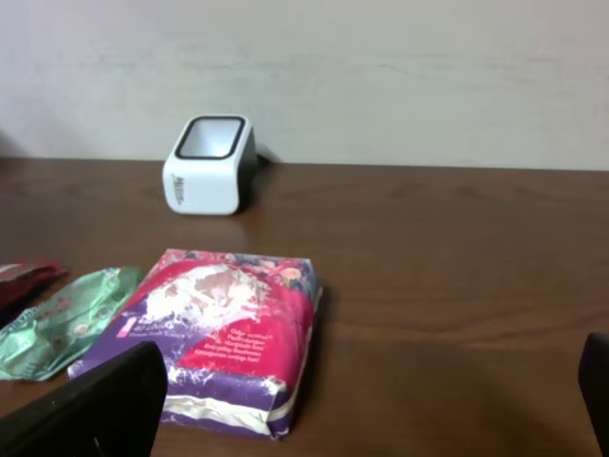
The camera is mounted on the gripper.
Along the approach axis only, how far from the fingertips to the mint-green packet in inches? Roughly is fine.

Approximately 6 inches.

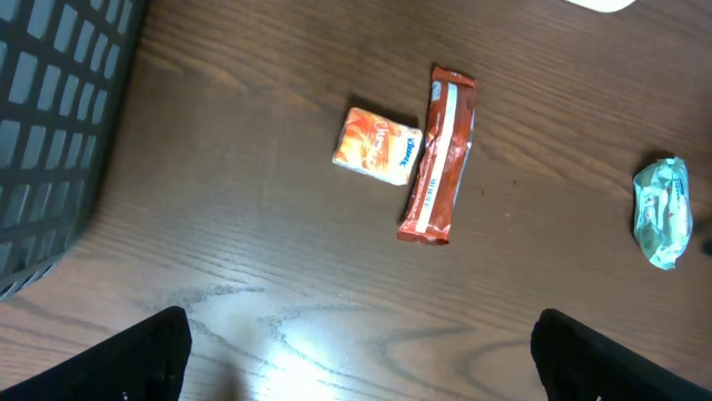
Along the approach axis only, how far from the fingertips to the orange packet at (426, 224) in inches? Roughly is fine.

Approximately 9 inches.

